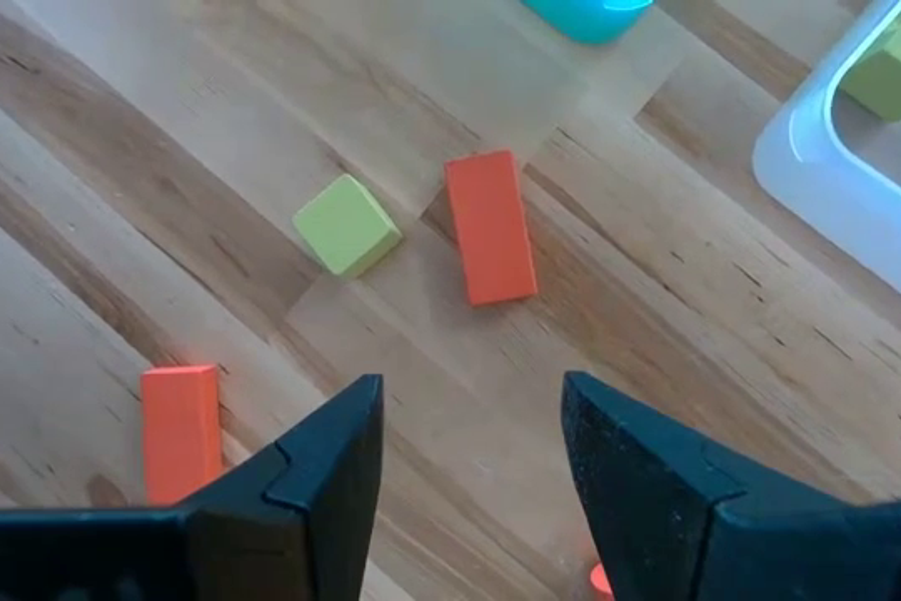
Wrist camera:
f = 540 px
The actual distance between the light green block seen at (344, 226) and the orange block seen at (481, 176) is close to 2.4 inches.
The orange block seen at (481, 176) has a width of 1.1 inches.
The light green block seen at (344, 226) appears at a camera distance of 8.4 inches.
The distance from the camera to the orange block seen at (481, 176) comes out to 8.8 inches.
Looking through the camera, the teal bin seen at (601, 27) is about 8.3 inches away.
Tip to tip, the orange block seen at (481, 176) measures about 2.4 inches.
